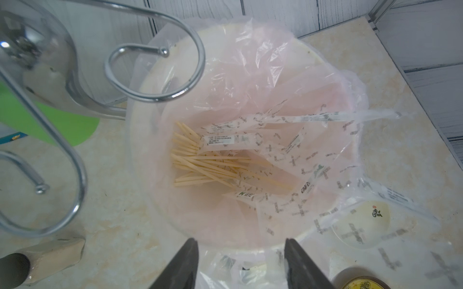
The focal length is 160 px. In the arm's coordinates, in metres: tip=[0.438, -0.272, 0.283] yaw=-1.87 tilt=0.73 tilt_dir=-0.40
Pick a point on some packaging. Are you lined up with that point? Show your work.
Packaging: pixel (312, 209)
Going straight down, the gripper lands at: (225, 211)
Error right in the picture ~ 0.069 m
Error up in the picture ~ 0.016 m
Picture right, in the arm's axes = (cos(yaw), sin(yaw)) = (cos(-1.87), sin(-1.87)) = (-0.295, -0.956)
Picture up, in the arm's axes = (-sin(yaw), cos(yaw)) = (0.956, -0.295)
Move = error right * picture right + error up * picture up = 0.069 * (-0.295, -0.956) + 0.016 * (0.956, -0.295) = (-0.005, -0.071) m
Goal = tip + move = (0.438, -0.272) + (-0.005, -0.071) = (0.433, -0.343) m
Length of the move = sqrt((-0.005)**2 + (-0.071)**2) = 0.071 m
Lined up (within 0.02 m)? 0.071 >= 0.02, so no
